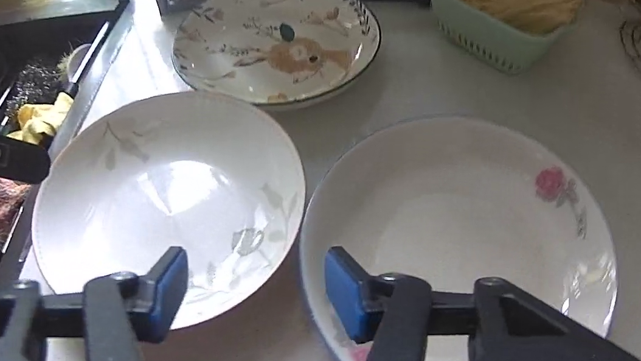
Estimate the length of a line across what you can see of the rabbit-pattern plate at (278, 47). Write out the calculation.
Actual size ≈ 18.4 cm
Opposite edges: (173, 43), (379, 46)
Apparent size = √((379 - 173)² + (46 - 43)²) = 206 px
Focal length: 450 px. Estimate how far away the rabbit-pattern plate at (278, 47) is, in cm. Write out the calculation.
Depth = focal length × actual size / apparent size = 450 × 18.4 / 206 = 40.2 cm
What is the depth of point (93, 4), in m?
0.53
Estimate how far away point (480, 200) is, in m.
0.28
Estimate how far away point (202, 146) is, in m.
0.34
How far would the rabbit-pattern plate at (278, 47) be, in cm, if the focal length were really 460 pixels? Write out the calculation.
Depth = focal length × actual size / apparent size = 460 × 18.4 / 206 = 41.1 cm
